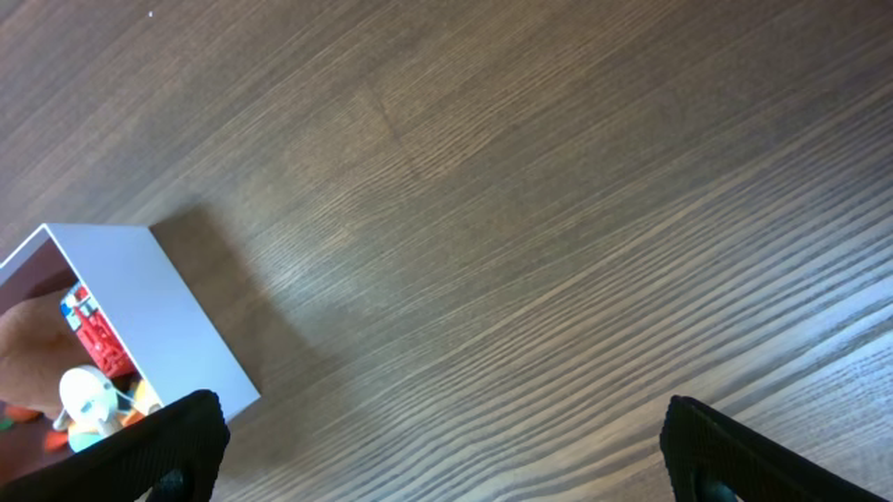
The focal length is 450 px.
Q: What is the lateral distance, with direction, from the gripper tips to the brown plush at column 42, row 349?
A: Probably 31.5 cm left.
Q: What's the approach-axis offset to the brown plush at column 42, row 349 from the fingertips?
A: I'd say 21.3 cm.
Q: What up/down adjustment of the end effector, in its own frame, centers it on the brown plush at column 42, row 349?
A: It's 14.6 cm down in the gripper's frame.
